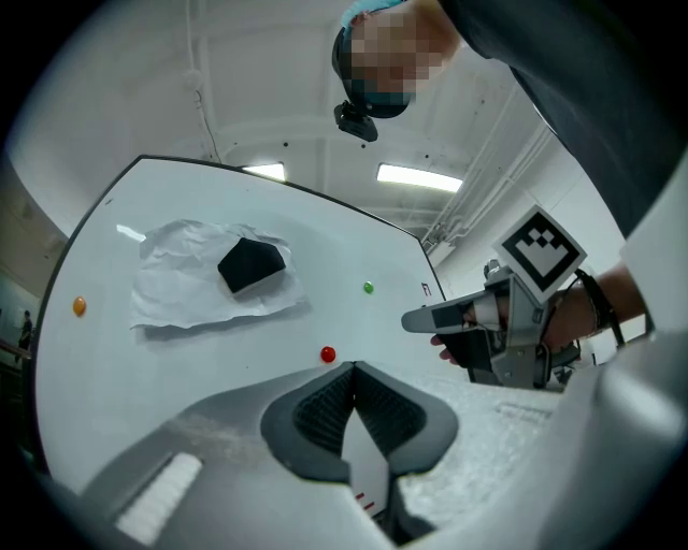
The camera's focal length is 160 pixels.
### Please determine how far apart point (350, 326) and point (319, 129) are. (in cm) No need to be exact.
250 cm

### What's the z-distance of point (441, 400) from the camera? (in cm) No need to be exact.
5 cm

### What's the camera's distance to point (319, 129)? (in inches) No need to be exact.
66 in

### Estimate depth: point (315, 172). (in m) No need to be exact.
2.22 m

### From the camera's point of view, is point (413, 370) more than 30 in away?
no

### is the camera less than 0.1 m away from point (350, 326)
no

